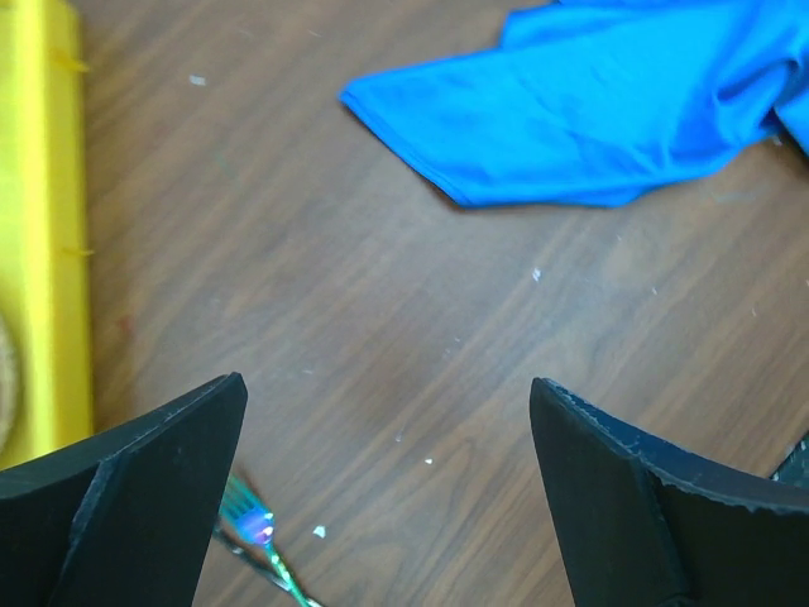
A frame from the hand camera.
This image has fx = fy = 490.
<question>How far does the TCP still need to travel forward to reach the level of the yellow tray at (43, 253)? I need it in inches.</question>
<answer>Approx. 4.9 inches</answer>
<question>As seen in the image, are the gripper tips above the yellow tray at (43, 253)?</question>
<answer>No</answer>
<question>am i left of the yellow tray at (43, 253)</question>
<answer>No</answer>
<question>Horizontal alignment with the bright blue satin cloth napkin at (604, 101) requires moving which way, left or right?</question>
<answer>Right</answer>
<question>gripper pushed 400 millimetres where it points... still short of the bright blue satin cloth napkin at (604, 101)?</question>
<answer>No</answer>
